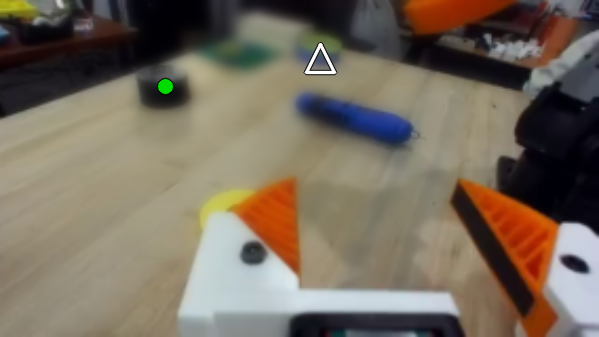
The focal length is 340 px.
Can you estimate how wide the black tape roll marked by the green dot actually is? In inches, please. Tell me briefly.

3.2 inches wide.

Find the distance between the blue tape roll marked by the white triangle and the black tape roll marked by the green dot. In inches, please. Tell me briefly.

Around 16.4 inches.

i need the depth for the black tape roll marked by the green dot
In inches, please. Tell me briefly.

22.1 inches, roughly.

